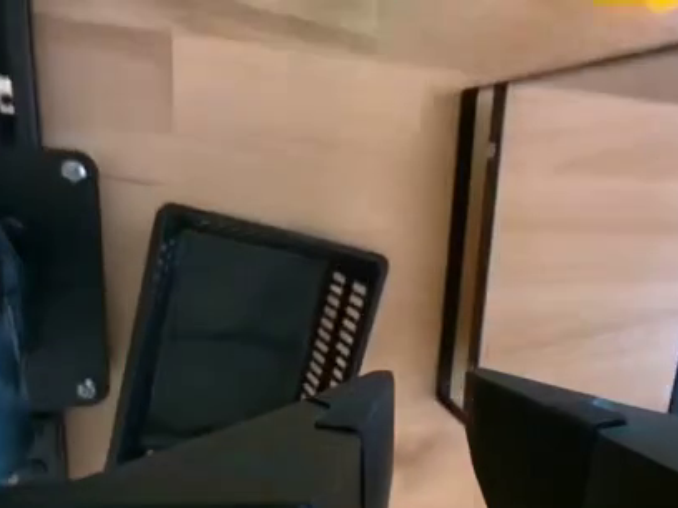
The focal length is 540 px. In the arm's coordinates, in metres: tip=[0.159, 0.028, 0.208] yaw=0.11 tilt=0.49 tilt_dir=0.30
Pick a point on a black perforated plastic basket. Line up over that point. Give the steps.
Black perforated plastic basket: pixel (243, 334)
Going straight down, the gripper lands at: (210, 251)
Gap right in the image: about 0.016 m
Gap up in the image: about -0.049 m
Image right, in the arm's axes = (cos(yaw), sin(yaw)) = (cos(0.11), sin(0.11)) = (0.994, 0.110)
Image up, in the arm's axes = (-sin(yaw), cos(yaw)) = (-0.110, 0.994)
Move = gap right * image right + gap up * image up = 0.016 * (0.994, 0.110) + (-0.049) * (-0.110, 0.994) = (0.021, -0.047) m
Goal = tip + move = (0.159, 0.028) + (0.021, -0.047) = (0.180, -0.019) m
Length of the move = sqrt(0.021^2 + (-0.047)^2) = 0.051 m
Lined up before the move (within 0.02 m)? 0.051 >= 0.02, so no
